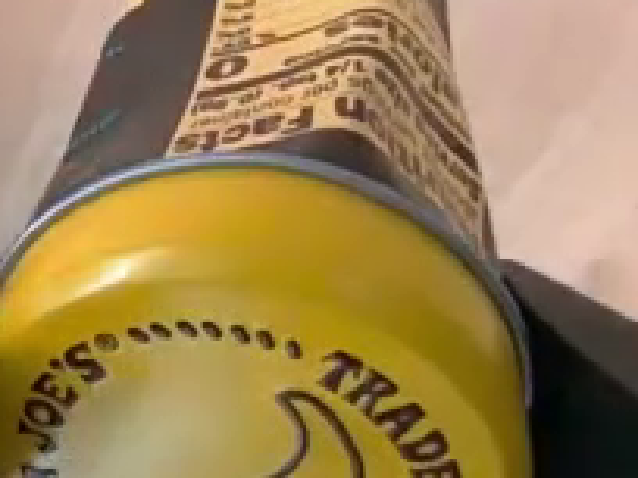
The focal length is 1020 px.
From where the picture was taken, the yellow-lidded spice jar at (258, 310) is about 8 centimeters away.
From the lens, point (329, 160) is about 8 centimeters away.
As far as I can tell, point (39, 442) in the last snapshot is 8 centimeters from the camera.
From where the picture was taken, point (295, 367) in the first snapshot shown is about 8 centimeters away.
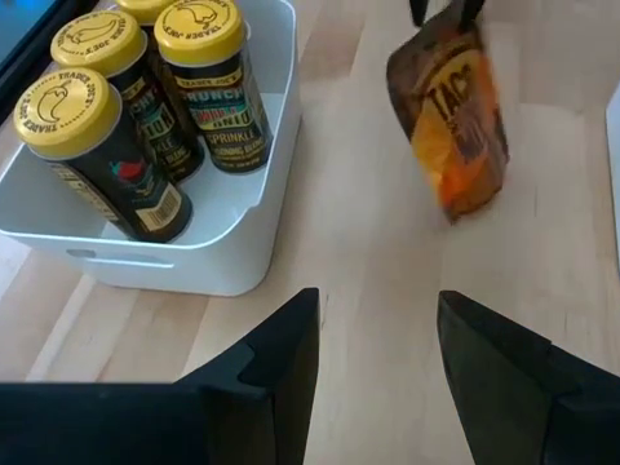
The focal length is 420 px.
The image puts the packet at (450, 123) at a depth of 23 centimeters.
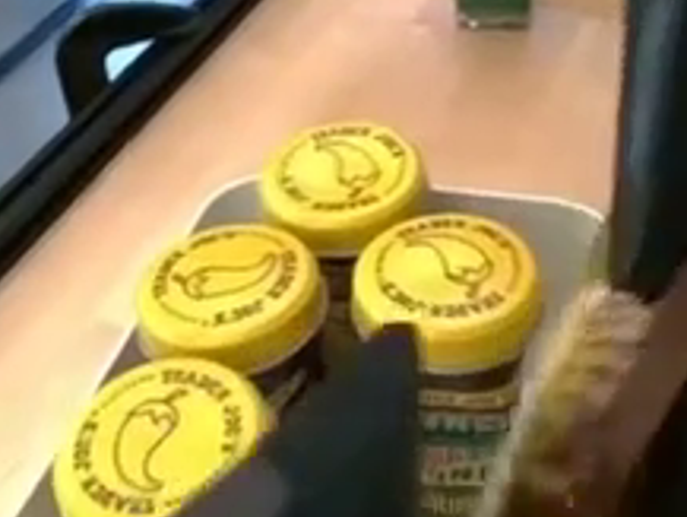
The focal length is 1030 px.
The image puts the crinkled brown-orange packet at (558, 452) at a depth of 9 centimeters.
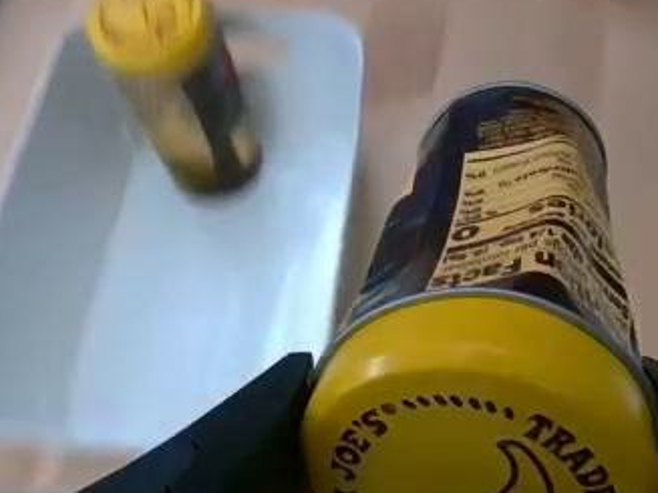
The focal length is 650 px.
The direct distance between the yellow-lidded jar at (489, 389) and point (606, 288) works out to 3 centimeters.
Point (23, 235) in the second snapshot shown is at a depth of 21 centimeters.
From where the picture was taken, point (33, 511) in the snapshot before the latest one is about 27 centimeters away.
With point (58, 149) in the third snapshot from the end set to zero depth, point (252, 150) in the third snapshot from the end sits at 9 centimeters.
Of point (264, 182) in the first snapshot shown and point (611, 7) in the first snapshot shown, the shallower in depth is point (264, 182) in the first snapshot shown.
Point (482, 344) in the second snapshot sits 8 centimeters from the camera.
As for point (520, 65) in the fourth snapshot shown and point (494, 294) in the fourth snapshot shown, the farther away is point (520, 65) in the fourth snapshot shown.
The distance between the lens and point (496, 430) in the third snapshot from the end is 7 centimeters.
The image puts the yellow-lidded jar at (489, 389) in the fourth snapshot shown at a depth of 7 centimeters.
